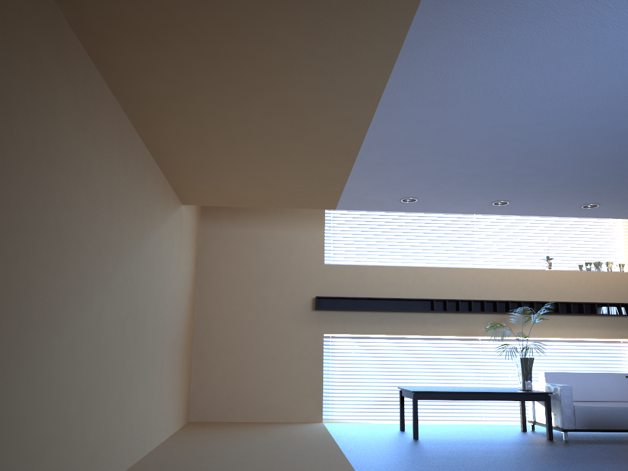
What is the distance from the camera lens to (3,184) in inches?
103

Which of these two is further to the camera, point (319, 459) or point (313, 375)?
point (313, 375)

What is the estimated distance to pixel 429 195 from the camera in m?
6.81

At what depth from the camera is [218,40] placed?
3495mm

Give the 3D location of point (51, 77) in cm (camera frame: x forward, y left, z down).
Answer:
(312, 151, -99)

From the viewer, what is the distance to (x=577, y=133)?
4.85 meters

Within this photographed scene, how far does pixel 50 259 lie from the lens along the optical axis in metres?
3.18

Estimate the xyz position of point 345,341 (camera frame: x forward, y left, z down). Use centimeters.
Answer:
(920, -53, 156)

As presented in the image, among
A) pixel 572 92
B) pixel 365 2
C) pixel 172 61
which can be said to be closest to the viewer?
pixel 365 2

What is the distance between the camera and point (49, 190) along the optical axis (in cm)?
313

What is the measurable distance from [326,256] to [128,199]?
5080 mm

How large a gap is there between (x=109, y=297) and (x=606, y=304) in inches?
319

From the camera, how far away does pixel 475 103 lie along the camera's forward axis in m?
4.30

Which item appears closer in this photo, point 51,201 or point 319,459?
point 51,201

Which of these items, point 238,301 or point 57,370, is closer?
point 57,370

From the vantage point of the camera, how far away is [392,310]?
8.80 m

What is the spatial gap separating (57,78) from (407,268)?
22.4 feet

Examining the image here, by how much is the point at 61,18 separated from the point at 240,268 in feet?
19.7

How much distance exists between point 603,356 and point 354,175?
20.7 ft

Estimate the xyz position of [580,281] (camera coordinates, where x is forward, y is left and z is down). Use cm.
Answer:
(932, -457, 55)

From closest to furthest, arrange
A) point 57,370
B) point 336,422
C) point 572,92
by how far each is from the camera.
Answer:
point 57,370
point 572,92
point 336,422

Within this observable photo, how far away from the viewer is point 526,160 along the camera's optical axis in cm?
555

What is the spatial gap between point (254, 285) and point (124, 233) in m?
4.36
